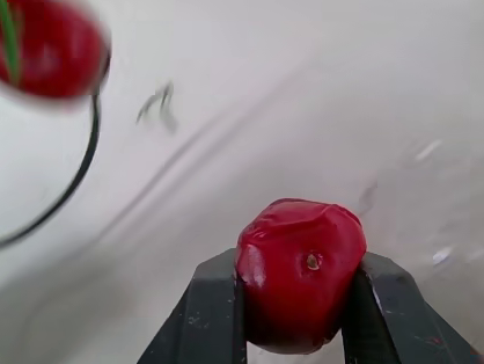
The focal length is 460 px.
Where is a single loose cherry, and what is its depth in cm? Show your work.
Location: (300, 273)
Edges: (287, 353), (308, 201)
Apparent size = √((308 − 287)² + (353 − 201)²) = 153 px
True size ≈ 2.8 cm
Distance = focal length × true size / apparent size = 460 × 2.8 / 153 = 8.4 cm
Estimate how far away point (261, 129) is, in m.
0.302
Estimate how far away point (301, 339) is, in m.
0.079
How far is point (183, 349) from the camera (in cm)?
6.4
